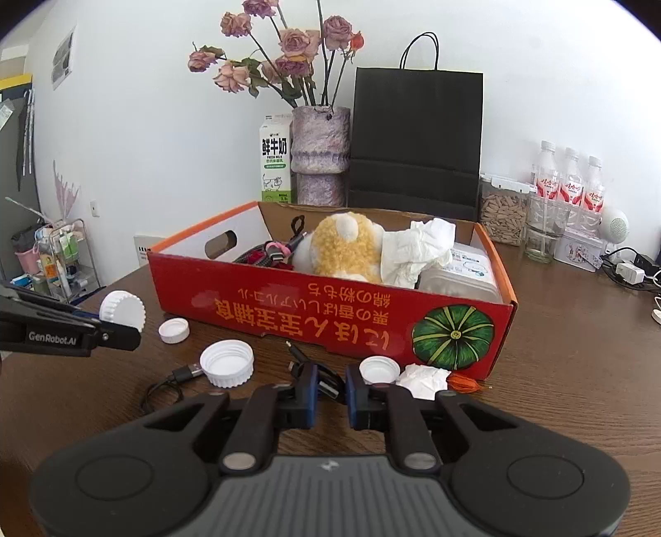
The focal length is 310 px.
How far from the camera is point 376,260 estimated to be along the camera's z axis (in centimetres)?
24.5

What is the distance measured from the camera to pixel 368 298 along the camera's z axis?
8.33 inches

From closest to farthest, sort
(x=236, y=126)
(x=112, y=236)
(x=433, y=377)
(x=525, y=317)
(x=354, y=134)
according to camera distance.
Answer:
1. (x=433, y=377)
2. (x=525, y=317)
3. (x=354, y=134)
4. (x=236, y=126)
5. (x=112, y=236)

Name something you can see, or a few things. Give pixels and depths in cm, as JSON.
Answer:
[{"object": "matt black paper carrier bag", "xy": [415, 141], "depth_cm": 51.1}, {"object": "table", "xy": [578, 372], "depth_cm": 21.5}]

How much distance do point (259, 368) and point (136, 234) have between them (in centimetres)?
122.4

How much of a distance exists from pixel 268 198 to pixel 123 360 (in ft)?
1.81

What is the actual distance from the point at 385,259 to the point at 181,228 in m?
0.97

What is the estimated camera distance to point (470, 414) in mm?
78

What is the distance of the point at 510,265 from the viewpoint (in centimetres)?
43.6

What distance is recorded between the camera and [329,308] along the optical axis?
0.742 feet

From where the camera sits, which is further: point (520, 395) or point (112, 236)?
point (112, 236)

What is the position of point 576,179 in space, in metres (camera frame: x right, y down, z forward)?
(0.516, -0.252, 0.456)

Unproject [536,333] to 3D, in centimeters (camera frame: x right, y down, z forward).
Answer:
(21.7, 3.8, 27.2)

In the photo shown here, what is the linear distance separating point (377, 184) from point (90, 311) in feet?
1.77

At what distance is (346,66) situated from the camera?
0.55 metres

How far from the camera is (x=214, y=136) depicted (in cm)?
78.0

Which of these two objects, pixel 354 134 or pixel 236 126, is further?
pixel 236 126

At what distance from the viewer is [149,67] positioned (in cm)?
72.1
